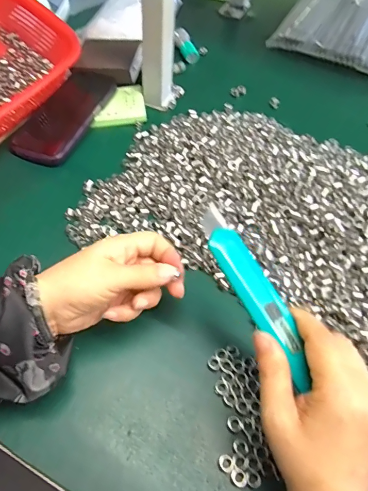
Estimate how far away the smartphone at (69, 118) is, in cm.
49.0
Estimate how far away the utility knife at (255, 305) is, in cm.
25.5
